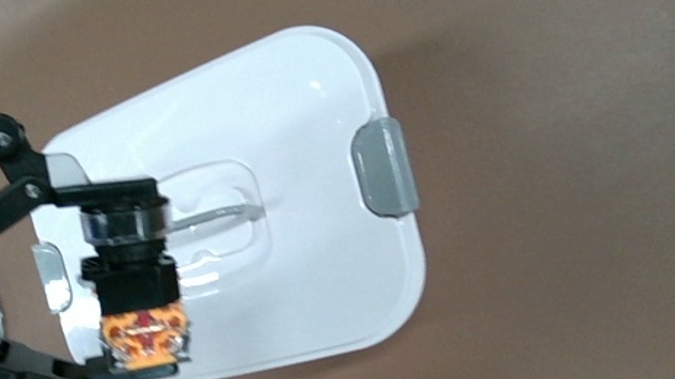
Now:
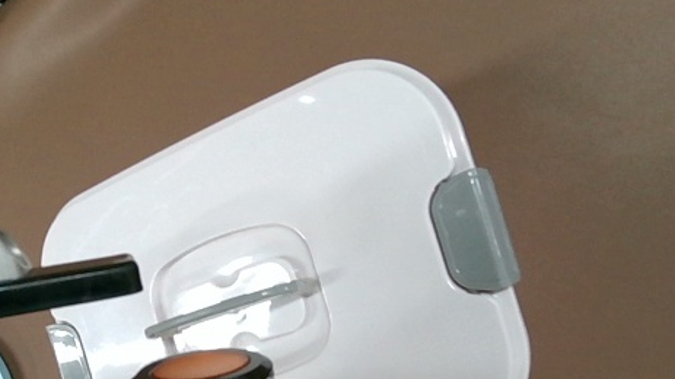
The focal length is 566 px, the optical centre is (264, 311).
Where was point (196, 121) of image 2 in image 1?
[167, 76]
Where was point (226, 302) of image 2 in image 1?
[188, 219]
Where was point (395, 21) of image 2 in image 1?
out of view
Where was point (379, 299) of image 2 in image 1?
[310, 222]
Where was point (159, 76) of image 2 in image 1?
[135, 33]
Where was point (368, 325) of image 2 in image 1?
[301, 243]
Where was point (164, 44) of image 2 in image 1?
[140, 4]
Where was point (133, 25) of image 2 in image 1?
out of view
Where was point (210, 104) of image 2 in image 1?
[181, 60]
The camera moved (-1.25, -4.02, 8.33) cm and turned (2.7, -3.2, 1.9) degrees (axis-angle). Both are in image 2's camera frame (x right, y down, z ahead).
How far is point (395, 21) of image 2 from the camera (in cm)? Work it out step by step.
Same point in image 1: out of view, so can't triangulate
Depth by eye ≈ 45.7 cm
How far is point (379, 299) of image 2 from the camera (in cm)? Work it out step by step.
Same point in image 1: (310, 222)
Lens distortion: small
With the camera's turn undone = (310, 222) rotated by (-2.7, 3.2, -1.9) degrees = (339, 247)
Shift in y = 247 - 299 = -52 px
Pixels from centre = 247 - 311 = -64 px
Depth = (focal length · move down - pixels from centre · move ahead) / shift = (566 · (-4.02) - (-64) · 8.33) / (-52) = (-2275.32 - (-533.12)) / (-52) = -1742.2 / (-52) = 33.5 cm
